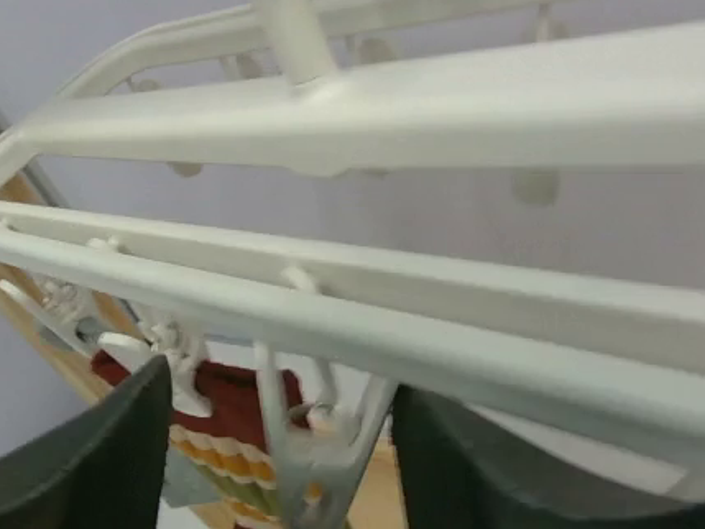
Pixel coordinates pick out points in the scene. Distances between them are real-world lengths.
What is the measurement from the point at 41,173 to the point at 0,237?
536 millimetres

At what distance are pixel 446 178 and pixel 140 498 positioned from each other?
1.379 ft

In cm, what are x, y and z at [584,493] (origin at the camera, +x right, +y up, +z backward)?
(2.6, -2.6, -7.5)

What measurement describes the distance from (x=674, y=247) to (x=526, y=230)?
3.98 inches

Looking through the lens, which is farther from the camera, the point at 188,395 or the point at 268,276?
the point at 188,395

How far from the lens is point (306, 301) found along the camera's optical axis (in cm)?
11.7

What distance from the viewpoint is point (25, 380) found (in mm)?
672

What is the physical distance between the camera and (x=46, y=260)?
0.16 metres

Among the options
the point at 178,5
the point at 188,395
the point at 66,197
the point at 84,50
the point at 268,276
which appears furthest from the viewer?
the point at 66,197

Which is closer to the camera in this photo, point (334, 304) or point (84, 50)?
point (334, 304)

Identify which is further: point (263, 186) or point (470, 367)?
point (263, 186)

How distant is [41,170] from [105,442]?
64.3cm

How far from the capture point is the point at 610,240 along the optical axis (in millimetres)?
495

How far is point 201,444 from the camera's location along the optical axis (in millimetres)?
228

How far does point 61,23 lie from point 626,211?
0.46m

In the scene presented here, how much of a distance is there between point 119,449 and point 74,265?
7.3 centimetres

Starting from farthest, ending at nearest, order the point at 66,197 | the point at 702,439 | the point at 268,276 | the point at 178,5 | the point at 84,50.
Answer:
the point at 66,197, the point at 84,50, the point at 178,5, the point at 268,276, the point at 702,439

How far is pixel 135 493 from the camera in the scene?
106mm

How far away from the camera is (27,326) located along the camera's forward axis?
11.83 inches

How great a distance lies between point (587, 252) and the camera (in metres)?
0.51

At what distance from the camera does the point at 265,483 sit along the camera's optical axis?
0.23 m

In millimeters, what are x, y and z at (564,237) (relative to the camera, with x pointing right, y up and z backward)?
(160, 20, -507)

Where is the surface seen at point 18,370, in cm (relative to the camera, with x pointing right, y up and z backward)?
(-36.4, -11.6, -66.5)
